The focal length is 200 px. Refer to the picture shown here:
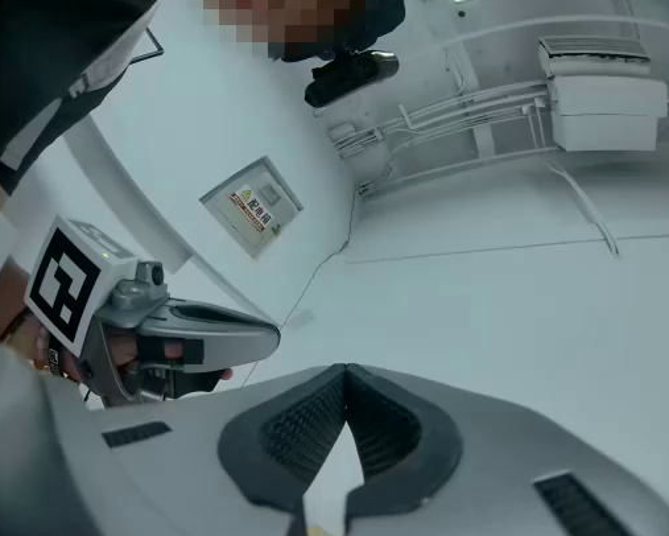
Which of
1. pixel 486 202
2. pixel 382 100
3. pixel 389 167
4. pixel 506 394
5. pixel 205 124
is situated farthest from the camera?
pixel 389 167

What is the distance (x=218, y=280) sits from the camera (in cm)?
102.0

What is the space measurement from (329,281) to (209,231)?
2.774 ft

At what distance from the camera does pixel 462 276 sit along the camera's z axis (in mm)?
904

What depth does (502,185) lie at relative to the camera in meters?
1.18

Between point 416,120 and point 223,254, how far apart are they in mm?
1763

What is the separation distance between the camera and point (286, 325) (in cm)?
125.2

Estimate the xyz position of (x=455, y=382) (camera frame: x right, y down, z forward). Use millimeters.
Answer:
(442, 426, 608)

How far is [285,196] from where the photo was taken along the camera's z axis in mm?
1394

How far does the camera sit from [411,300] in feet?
3.25

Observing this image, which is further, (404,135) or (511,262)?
(404,135)

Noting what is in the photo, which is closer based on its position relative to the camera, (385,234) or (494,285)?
(494,285)

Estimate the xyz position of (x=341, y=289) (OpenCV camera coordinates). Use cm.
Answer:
(4.5, 15.0, 136.2)

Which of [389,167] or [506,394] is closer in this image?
[506,394]

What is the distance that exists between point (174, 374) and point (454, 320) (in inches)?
36.89

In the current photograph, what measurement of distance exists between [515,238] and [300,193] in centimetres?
144.2

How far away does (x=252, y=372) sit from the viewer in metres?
1.14

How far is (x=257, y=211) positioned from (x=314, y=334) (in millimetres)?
852

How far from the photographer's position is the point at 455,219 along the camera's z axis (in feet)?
3.99

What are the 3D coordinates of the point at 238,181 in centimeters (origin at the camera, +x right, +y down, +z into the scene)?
(-60.7, -53.7, 113.4)

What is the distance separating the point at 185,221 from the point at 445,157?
2.03 meters

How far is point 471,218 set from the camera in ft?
3.73

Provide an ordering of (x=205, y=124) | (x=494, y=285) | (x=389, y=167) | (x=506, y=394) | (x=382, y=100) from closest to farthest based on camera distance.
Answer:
(x=506, y=394)
(x=494, y=285)
(x=205, y=124)
(x=382, y=100)
(x=389, y=167)
